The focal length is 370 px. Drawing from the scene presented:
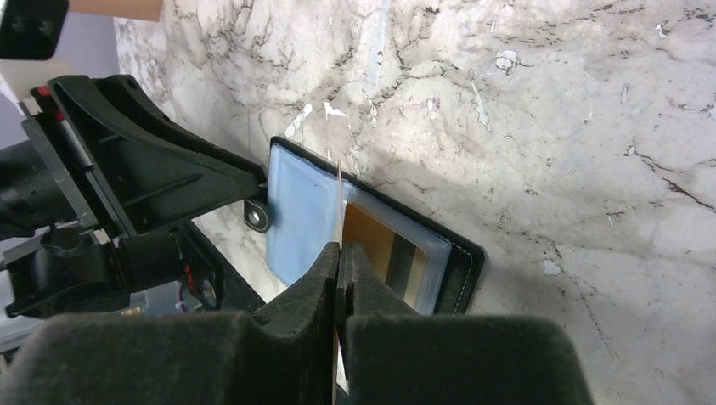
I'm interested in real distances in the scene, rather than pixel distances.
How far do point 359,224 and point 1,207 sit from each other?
22.8 centimetres

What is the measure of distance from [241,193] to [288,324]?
0.601ft

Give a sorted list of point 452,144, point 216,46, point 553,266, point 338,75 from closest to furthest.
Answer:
point 553,266
point 452,144
point 338,75
point 216,46

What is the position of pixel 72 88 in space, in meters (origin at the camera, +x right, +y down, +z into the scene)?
(-0.157, -0.063, 0.202)

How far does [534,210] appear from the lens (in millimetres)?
129

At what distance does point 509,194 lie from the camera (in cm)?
13.4

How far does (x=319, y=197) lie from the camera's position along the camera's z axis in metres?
0.208

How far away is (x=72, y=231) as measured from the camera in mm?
331

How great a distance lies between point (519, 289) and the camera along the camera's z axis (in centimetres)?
13.8

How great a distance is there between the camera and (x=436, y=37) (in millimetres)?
144

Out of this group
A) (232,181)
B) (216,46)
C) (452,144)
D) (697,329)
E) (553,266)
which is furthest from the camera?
(216,46)

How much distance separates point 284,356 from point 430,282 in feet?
0.384

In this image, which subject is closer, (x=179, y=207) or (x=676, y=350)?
(x=676, y=350)

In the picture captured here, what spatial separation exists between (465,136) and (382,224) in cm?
5.3

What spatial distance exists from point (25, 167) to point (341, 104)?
0.198m

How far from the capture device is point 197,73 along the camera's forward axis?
1.064 feet

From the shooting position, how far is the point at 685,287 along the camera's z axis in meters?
0.101

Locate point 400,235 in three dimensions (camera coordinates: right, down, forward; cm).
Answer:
(1.9, 1.4, 16.2)

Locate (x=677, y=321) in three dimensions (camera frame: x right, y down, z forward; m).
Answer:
(0.092, 0.034, 0.104)

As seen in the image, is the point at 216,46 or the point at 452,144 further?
the point at 216,46

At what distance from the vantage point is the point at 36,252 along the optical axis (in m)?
0.335

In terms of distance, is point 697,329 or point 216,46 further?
point 216,46

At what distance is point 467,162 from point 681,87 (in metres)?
0.067
